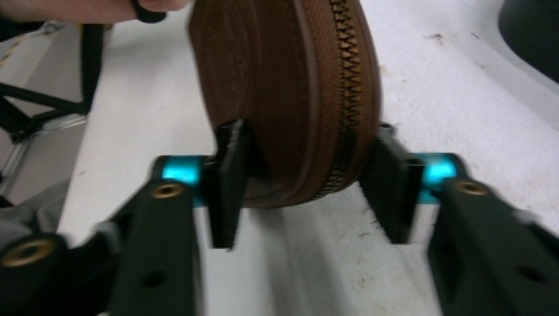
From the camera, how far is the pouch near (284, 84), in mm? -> Around 85mm.
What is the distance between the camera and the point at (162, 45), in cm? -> Around 26.4cm.
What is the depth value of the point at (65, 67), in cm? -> Around 166.5cm.
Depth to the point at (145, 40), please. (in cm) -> Around 27.7cm.
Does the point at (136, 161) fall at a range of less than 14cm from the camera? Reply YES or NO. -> NO.
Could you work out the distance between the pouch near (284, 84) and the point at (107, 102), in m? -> Around 0.197m.
